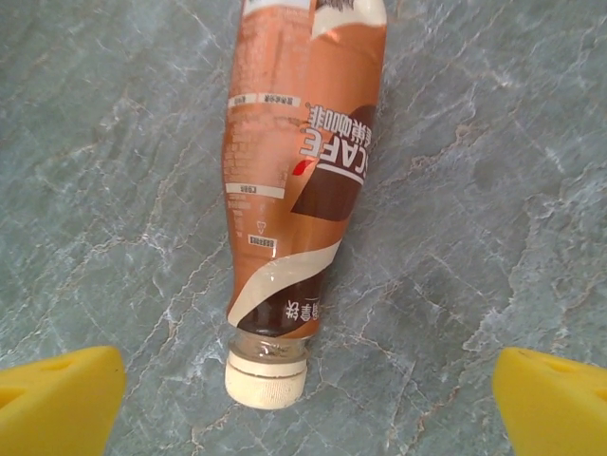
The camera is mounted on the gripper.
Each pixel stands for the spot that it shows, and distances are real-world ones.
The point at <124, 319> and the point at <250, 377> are 9 cm apart.
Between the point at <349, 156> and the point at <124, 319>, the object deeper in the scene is the point at <124, 319>.
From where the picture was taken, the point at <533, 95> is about 16 cm away.
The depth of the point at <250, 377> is 14 cm.
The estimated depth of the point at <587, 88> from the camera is 15 cm.
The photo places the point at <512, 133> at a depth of 16 cm.
